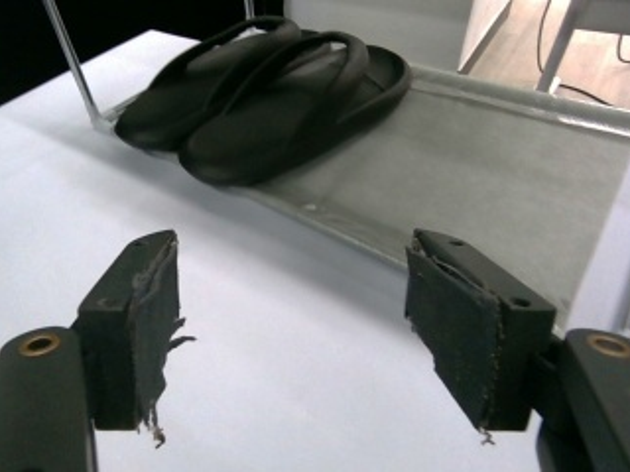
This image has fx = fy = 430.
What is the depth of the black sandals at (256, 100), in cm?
40.6
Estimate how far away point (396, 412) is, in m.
0.230
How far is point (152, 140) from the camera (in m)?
0.384
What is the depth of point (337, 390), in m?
0.241
